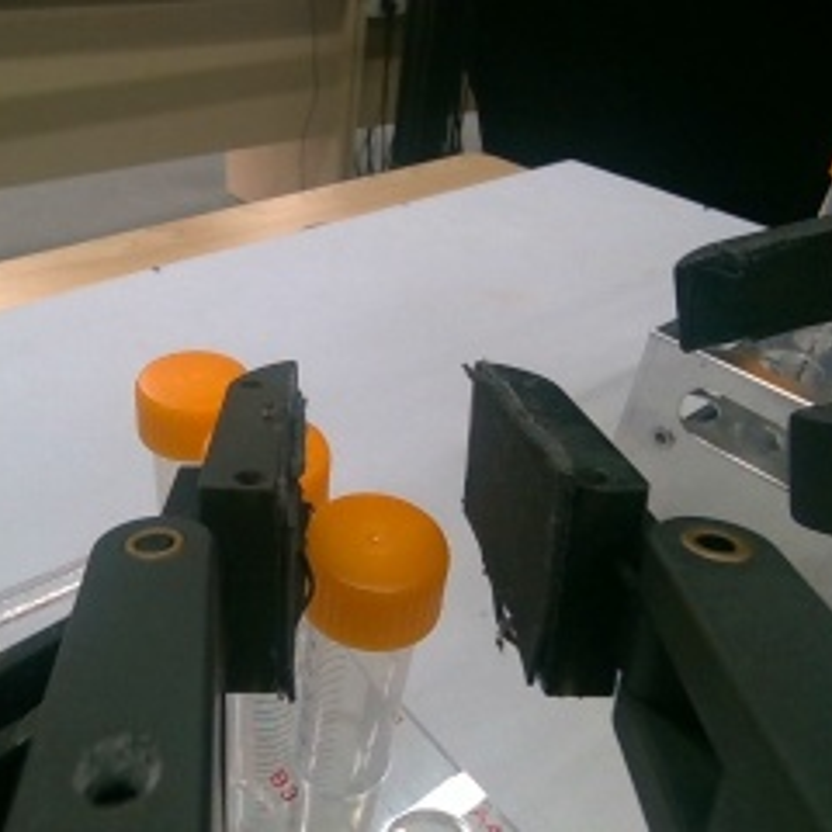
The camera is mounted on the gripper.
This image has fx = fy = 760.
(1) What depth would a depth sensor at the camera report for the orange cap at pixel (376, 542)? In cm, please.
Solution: 10.2 centimetres
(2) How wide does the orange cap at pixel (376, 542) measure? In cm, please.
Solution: 1.8 centimetres
